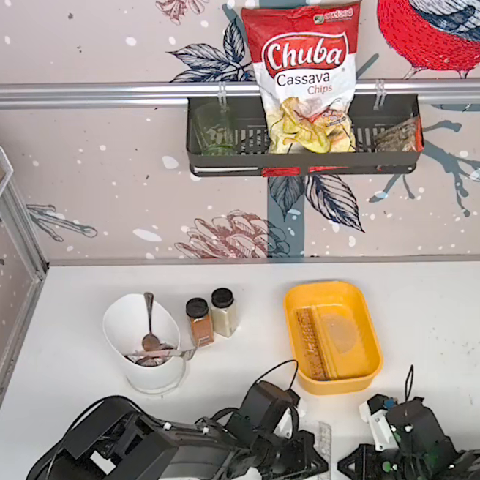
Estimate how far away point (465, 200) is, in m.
1.182
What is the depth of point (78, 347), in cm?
107.4
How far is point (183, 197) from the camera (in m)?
1.162
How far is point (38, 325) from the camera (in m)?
1.138
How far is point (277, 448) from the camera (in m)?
0.809
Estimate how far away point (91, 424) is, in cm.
53.3
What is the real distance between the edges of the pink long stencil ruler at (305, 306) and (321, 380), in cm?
17.5
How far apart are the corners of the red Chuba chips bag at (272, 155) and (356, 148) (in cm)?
14.3
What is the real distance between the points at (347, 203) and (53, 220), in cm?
66.3
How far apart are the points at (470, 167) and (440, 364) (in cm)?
42.6
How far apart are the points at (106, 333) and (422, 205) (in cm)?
73.7
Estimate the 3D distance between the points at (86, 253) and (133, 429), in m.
0.807
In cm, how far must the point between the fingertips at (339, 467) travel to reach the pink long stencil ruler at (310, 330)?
29.4
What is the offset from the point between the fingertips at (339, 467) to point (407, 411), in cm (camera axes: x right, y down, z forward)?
6.7, -13.2, -18.3
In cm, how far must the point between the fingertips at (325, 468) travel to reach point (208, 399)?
25.1
